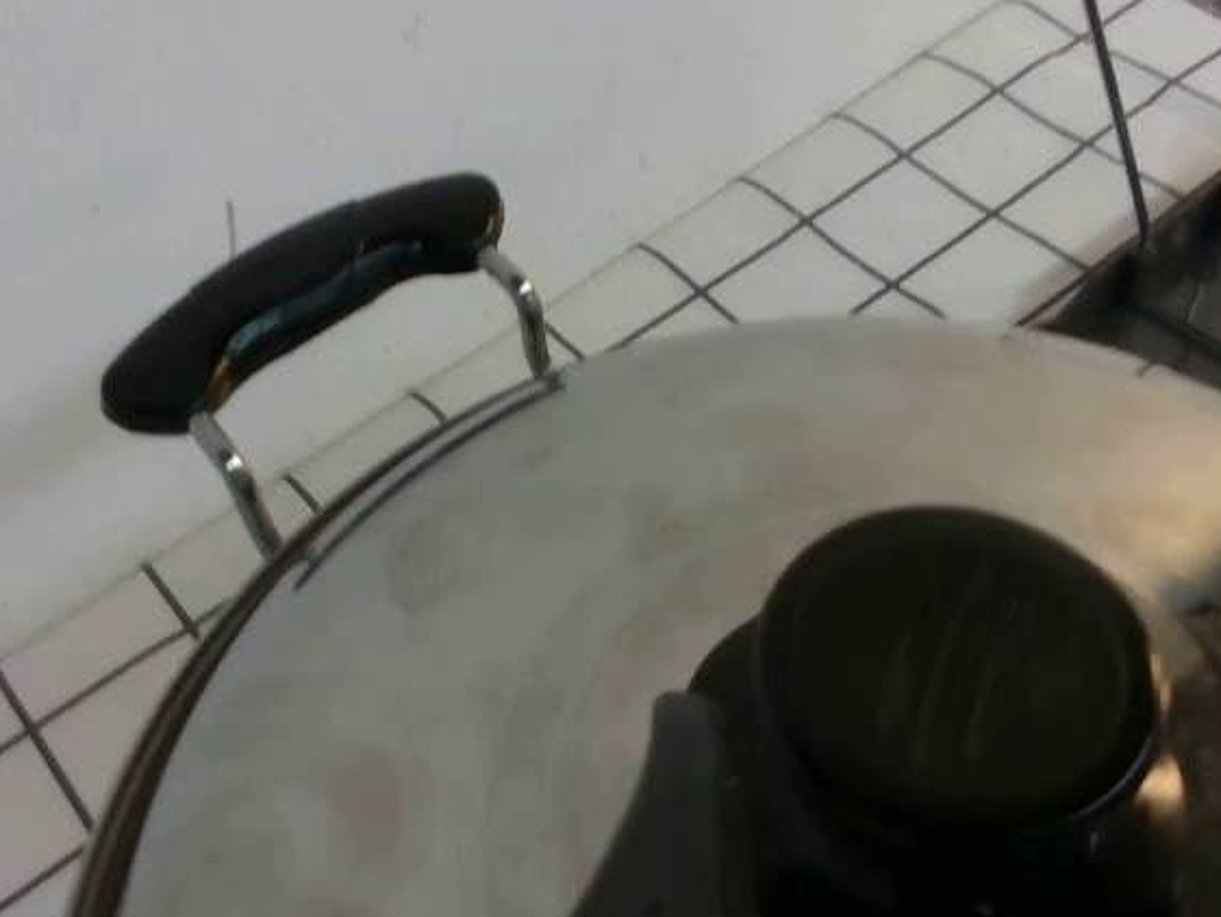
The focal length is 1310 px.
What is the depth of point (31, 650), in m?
0.41
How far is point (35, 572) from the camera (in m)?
0.40
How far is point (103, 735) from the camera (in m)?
0.39
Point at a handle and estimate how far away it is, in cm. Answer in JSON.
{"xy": [309, 277], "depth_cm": 26.0}
